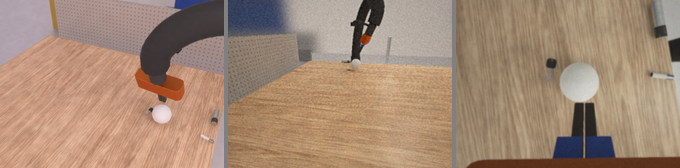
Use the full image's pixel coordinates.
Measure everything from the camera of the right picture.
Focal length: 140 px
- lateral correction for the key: Left: 65 mm.
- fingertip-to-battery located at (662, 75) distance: 188 mm.
